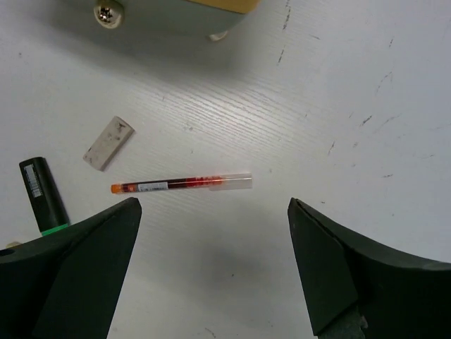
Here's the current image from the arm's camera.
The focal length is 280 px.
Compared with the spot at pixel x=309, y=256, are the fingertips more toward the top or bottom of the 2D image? The fingertips are nearer the top of the 2D image than the spot at pixel x=309, y=256.
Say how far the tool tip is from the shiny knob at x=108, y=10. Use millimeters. I estimate 178 millimeters.
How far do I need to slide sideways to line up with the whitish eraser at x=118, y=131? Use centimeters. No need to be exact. I'd say 10 centimeters left.
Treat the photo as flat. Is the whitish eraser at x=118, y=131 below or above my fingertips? In the photo, the whitish eraser at x=118, y=131 is above the fingertips.
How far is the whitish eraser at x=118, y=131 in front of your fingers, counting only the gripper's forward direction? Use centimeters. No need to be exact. 12 centimeters more.
